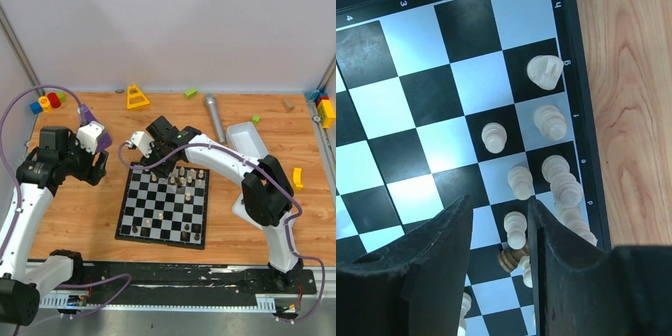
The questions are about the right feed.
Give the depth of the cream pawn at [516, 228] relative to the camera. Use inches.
7.8 inches
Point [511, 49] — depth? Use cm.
17.4 centimetres
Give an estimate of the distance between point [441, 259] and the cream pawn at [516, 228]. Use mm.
115 millimetres
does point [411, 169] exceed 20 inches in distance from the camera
no
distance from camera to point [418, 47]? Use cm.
17.4 centimetres
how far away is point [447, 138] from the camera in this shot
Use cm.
19.1 centimetres
